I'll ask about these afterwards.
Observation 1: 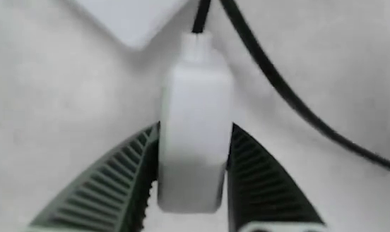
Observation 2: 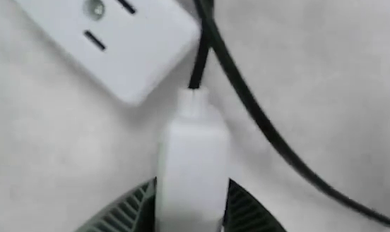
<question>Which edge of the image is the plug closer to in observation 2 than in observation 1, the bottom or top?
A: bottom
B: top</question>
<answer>A</answer>
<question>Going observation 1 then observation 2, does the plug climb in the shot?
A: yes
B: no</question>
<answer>B</answer>
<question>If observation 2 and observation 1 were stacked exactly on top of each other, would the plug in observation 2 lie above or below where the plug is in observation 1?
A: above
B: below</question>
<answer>B</answer>
